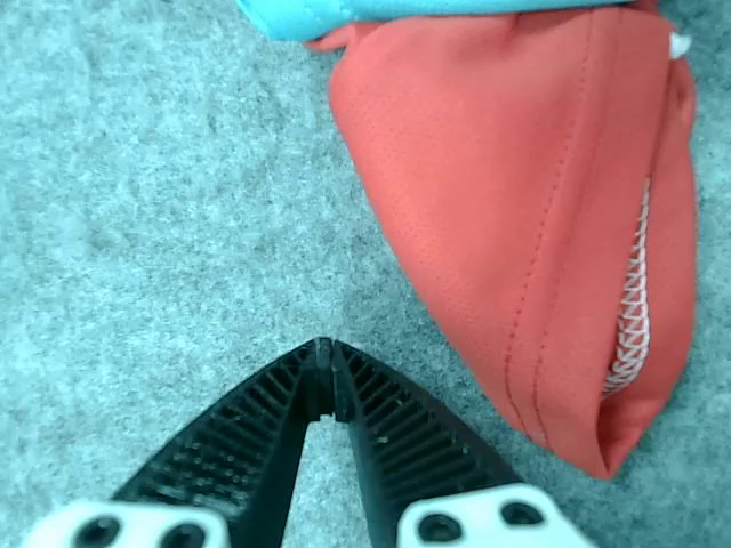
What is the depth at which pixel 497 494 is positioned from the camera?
7.8cm

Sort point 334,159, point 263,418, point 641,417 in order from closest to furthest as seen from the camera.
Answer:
point 263,418 < point 641,417 < point 334,159

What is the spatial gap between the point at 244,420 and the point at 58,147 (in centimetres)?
11.4

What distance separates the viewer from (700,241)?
12.9 centimetres

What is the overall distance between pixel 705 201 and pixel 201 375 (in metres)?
0.139

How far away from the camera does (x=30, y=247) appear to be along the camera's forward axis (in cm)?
15.8

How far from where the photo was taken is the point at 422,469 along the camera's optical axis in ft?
0.282

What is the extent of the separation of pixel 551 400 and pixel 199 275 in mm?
97

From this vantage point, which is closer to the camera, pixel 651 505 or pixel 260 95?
pixel 651 505

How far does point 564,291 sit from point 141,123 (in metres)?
0.127

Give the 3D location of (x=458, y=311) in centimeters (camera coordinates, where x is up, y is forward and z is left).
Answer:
(-1.0, 11.2, -2.3)

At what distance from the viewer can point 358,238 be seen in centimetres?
14.3

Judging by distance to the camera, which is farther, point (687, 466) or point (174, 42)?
point (174, 42)

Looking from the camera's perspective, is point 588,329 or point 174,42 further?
point 174,42

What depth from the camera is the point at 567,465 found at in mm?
131

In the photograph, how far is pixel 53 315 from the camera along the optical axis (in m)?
0.155

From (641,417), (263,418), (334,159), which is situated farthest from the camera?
(334,159)

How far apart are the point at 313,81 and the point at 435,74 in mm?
50

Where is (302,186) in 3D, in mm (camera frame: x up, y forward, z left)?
(23, 146, 14)

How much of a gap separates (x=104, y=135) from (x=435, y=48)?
104mm

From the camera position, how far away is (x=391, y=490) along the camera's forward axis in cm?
8.2

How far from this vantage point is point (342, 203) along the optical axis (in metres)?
0.144

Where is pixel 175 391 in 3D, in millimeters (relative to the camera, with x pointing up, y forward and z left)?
(-35, 147, 50)
